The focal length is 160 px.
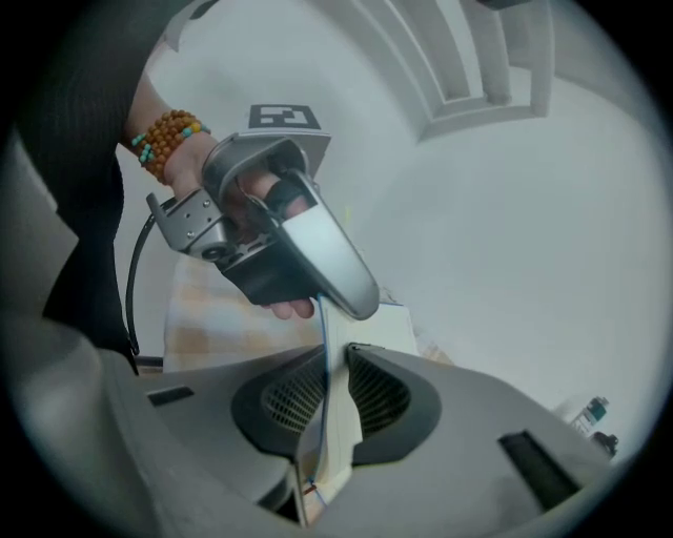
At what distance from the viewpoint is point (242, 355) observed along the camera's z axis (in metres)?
0.139

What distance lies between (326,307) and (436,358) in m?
0.460

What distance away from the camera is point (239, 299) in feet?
0.654

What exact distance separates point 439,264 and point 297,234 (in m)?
0.540

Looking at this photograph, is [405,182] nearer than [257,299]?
No

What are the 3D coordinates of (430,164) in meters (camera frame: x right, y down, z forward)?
(0.396, -0.432, 0.550)

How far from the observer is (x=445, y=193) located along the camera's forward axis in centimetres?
50.0

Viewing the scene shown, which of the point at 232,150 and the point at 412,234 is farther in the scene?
the point at 412,234

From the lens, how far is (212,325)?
0.144 meters

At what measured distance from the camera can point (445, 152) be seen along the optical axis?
0.510 metres

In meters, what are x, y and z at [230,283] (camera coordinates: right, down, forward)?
(-0.162, 0.026, 0.215)

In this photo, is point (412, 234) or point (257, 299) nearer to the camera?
point (257, 299)

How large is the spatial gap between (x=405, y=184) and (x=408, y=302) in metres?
0.497

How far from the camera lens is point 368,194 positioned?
0.633 meters

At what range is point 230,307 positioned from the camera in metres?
0.180

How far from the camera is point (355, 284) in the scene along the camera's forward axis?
3.99 inches

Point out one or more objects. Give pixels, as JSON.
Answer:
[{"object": "bead bracelet", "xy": [166, 138]}]

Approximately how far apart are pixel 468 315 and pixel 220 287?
616 millimetres
